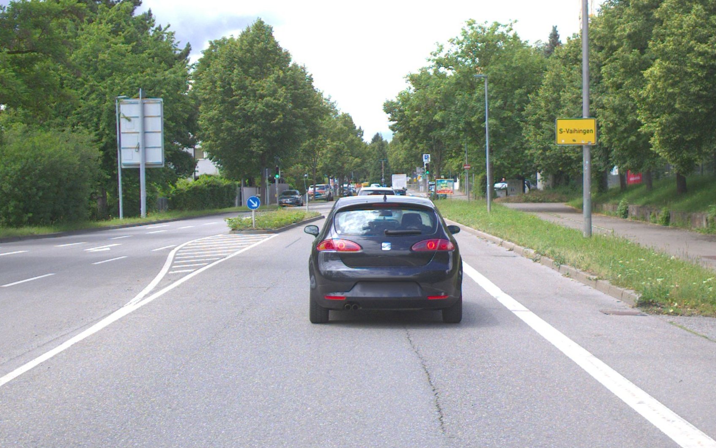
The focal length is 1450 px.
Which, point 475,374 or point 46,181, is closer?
point 475,374

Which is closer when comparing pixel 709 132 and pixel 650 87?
pixel 709 132

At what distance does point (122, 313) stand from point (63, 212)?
36.4 metres

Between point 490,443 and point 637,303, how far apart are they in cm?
1098

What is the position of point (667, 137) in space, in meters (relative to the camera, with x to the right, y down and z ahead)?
(9.72, -2.70, 45.50)

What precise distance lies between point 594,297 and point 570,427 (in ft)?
36.5

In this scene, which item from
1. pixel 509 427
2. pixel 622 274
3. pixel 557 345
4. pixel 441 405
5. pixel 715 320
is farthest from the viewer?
pixel 622 274

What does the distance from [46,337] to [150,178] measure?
64658 millimetres

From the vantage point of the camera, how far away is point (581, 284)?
75.2 ft

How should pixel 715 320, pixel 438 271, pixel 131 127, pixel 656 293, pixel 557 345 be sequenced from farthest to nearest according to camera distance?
pixel 131 127 → pixel 656 293 → pixel 715 320 → pixel 438 271 → pixel 557 345

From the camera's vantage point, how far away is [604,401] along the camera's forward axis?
10.6 m

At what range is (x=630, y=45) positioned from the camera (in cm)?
5612

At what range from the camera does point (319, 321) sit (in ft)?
55.0

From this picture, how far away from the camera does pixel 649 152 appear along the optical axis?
54.4m

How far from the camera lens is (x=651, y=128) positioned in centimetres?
4772

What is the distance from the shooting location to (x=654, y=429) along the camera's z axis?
9416 mm

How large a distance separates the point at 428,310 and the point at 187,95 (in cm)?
6423

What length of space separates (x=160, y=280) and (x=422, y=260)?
888cm

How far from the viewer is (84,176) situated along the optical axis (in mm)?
55530

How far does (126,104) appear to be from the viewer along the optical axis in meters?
76.1

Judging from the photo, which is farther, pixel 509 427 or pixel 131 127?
pixel 131 127

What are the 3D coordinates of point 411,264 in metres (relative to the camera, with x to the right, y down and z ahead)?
(0.56, 0.43, 15.28)

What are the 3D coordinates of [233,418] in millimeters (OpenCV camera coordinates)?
(-840, 1302, 9786)
